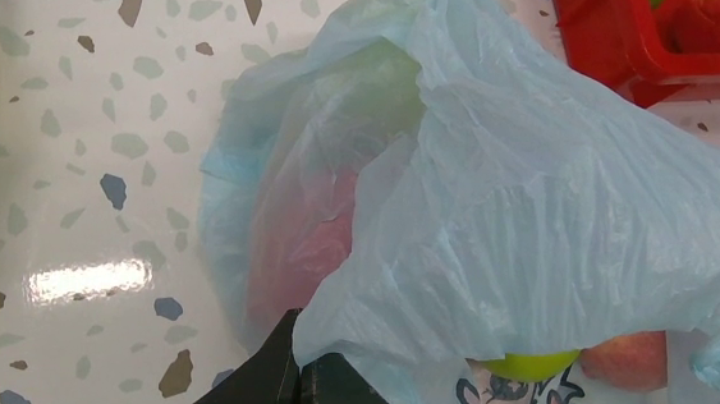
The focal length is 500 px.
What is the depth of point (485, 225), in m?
0.118
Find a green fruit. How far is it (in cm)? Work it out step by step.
Pixel: (527, 365)
Endpoints: (486, 369), (571, 365)
Span in pixels = sqrt((571 - 486)^2 + (369 - 365)^2) = 85 px
Real span: about 4.6 cm
Distance from the camera = focal length * real span / span in pixels = 500 * 4.6 / 85 = 27.1 cm
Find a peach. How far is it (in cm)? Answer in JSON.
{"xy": [627, 358], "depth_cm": 26.8}
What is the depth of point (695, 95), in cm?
37.3
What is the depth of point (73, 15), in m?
0.292
